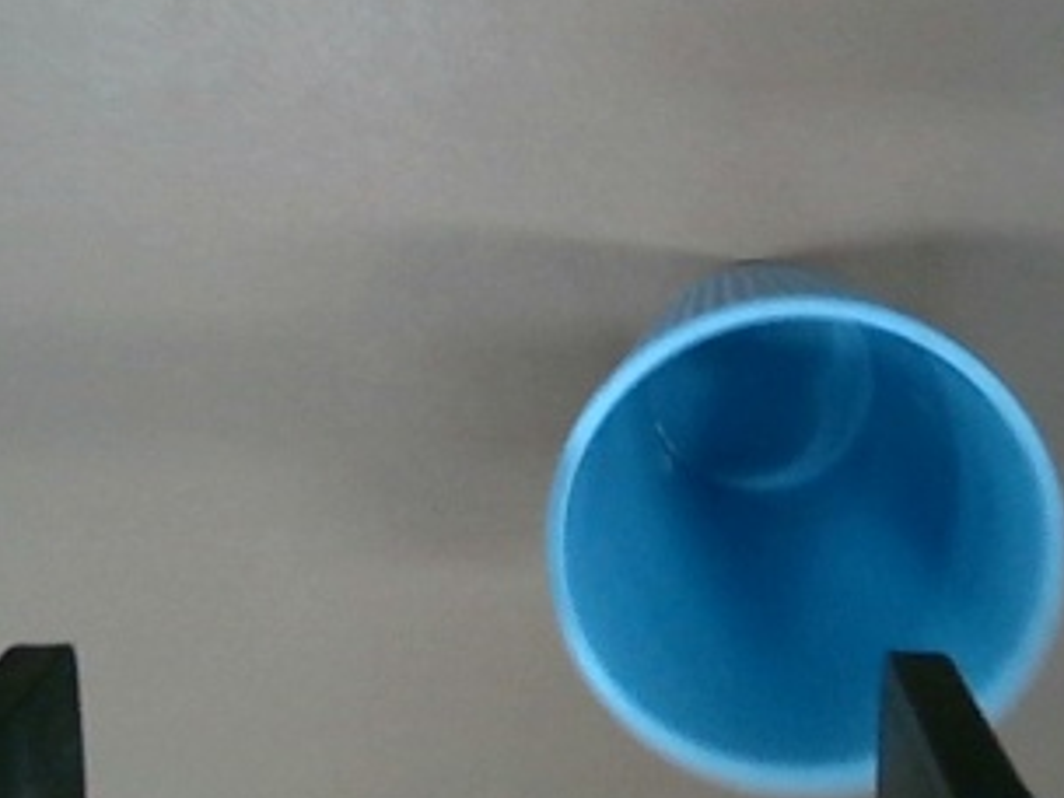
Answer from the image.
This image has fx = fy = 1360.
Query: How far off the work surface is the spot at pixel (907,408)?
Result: approx. 2.0 cm
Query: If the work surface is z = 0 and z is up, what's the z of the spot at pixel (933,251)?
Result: approx. 0.0 cm
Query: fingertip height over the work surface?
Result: approx. 15.3 cm
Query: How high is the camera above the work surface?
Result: approx. 30.5 cm
